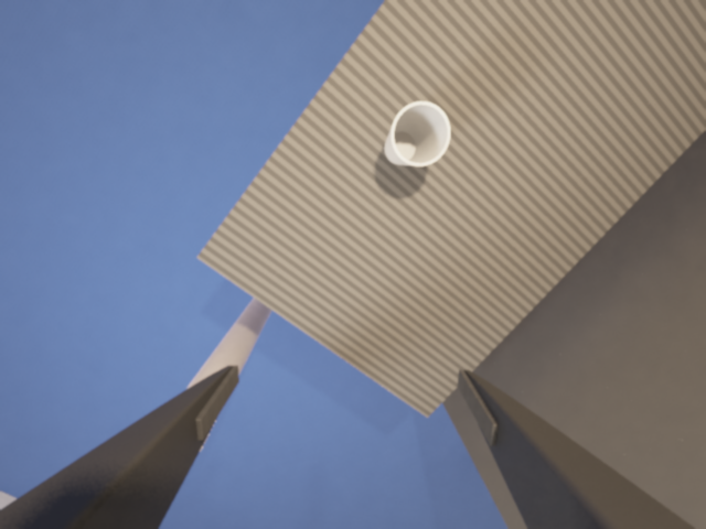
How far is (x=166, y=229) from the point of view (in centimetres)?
129.0

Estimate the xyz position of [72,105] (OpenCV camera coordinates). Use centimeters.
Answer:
(-108.7, -61.7, 115.8)

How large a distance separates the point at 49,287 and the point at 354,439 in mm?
1612

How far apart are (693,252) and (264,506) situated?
6.885ft

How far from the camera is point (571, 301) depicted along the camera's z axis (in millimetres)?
657

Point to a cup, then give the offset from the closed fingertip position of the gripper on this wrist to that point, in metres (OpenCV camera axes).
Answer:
(418, 135), offset (0.101, -0.250, 0.306)

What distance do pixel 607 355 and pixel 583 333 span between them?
66 mm

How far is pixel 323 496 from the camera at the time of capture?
1686 mm

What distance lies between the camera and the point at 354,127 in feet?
1.536

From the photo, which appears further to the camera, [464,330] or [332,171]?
[464,330]

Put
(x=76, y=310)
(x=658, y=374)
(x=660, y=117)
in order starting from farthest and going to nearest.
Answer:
1. (x=76, y=310)
2. (x=660, y=117)
3. (x=658, y=374)

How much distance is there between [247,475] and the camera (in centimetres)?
161.7

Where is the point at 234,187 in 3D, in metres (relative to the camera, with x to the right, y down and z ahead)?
(-0.503, -0.325, 1.270)

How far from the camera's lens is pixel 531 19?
0.450 metres

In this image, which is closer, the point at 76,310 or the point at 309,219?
the point at 309,219

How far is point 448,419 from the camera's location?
1622 mm

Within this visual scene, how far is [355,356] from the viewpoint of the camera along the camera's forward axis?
56.1 cm

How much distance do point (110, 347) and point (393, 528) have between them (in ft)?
6.063
